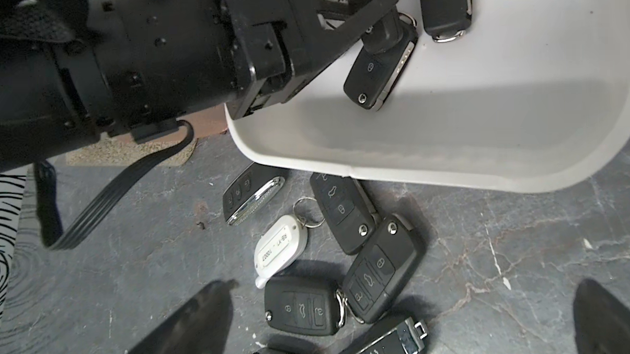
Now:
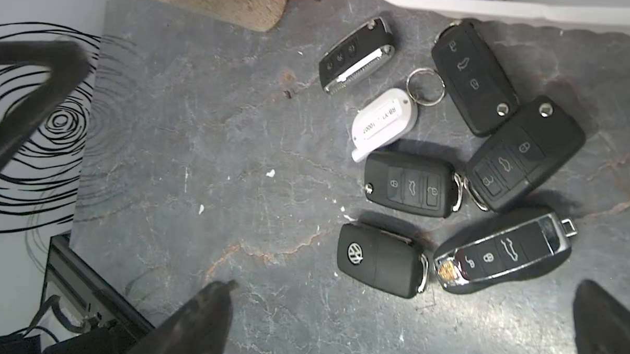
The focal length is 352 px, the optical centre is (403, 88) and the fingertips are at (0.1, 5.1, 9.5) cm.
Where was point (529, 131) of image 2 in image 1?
[382, 248]
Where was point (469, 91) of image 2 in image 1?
[338, 215]
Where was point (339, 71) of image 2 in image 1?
[237, 205]
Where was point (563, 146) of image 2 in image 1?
[406, 259]
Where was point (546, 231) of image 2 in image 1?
[403, 337]
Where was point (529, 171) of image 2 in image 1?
[386, 283]
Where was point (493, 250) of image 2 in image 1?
out of view
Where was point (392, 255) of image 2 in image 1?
out of view
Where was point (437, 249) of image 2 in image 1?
out of view
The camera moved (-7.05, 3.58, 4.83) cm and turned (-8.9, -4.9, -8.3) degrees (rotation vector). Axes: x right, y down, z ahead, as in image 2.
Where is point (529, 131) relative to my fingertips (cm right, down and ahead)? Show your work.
Match in image 1: (382, 248)
Lens distortion: small
Without the rotation = (382, 248) rotated by (8.9, 4.9, 8.3) degrees = (395, 183)
Disparity in x = 395 - 529 = -134 px
Pixels from centre = 395 - 403 = -8 px
Depth = (focal length * move right - pixels from centre * move ahead) / disparity = (352 * (-7.05) - (-8) * 4.83) / (-134) = (-2481.6 - (-38.64)) / (-134) = -2442.96 / (-134) = 18.2 cm
Right of the camera = (x - centre x) * depth / focal length = (529 - 403) * 18.2 / 352 = 6.5 cm
Down from the camera = (y - centre y) * depth / focal length = (131 - 88) * 18.2 / 352 = 2.2 cm
From the fingertips = (right, down, depth) - fingertips = (6.5, 2.2, 18.2) - (0.1, 5.1, 9.5) = (6.4, -2.9, 8.7) cm
Would closing now pinch that exact spot? no
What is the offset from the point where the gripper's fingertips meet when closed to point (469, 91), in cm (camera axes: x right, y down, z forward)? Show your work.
Match in image 1: (338, 215)
Lens distortion: small
Without the rotation = (338, 215) rotated by (8.9, 4.9, 8.3) degrees = (358, 147)
Disparity in x = 358 - 469 = -111 px
Pixels from centre = 358 - 403 = -45 px
Depth = (focal length * move right - pixels from centre * move ahead) / disparity = (352 * (-7.05) - (-45) * 4.83) / (-111) = (-2481.6 - (-217.35)) / (-111) = -2264.25 / (-111) = 20.4 cm
Right of the camera = (x - centre x) * depth / focal length = (469 - 403) * 20.4 / 352 = 3.8 cm
Down from the camera = (y - centre y) * depth / focal length = (91 - 88) * 20.4 / 352 = 0.2 cm
From the fingertips = (right, down, depth) - fingertips = (3.8, 0.2, 20.4) - (0.1, 5.1, 9.5) = (3.7, -4.9, 10.9) cm
Would closing now pinch that exact spot? no
